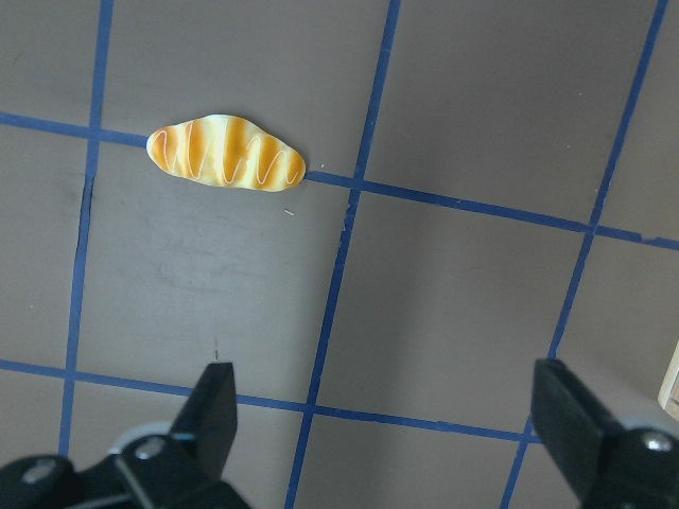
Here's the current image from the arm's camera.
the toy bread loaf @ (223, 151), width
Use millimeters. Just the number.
59
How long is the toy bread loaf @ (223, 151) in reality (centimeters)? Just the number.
13.0
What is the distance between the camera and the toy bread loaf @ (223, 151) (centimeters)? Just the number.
41.5
